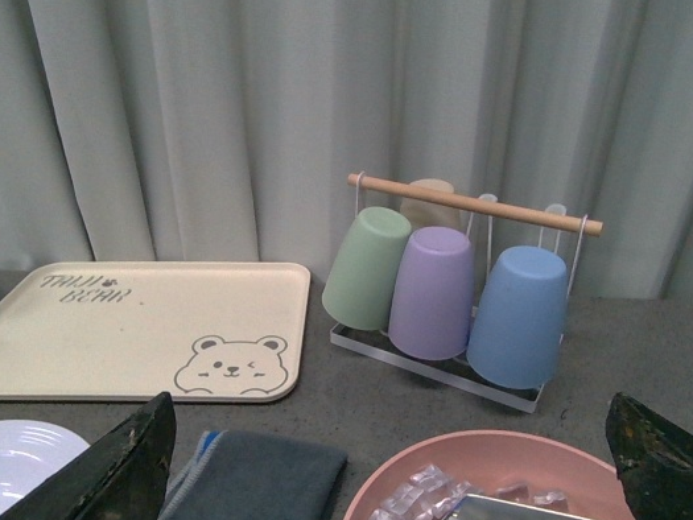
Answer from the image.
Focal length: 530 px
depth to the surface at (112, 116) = 62.2cm.
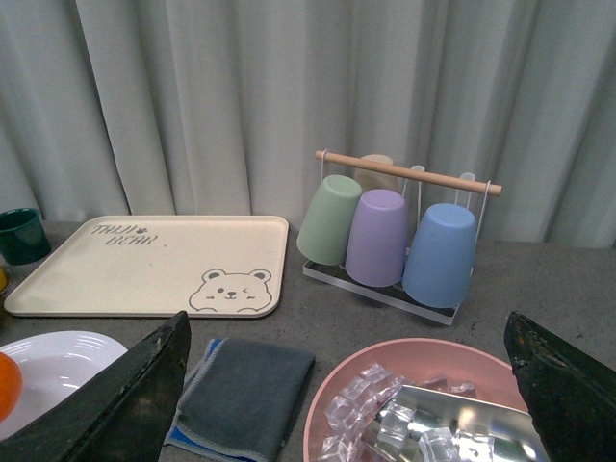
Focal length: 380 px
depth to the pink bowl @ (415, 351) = 34.5cm.
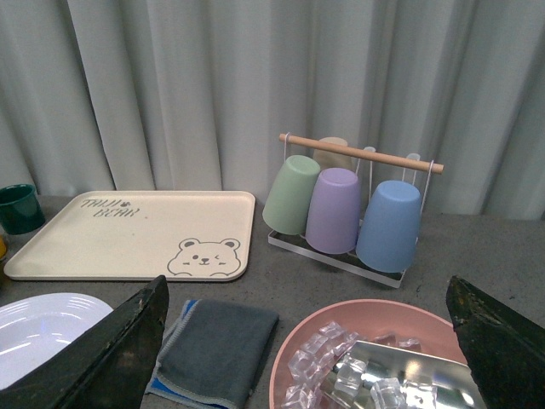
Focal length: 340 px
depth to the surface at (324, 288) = 50.2cm.
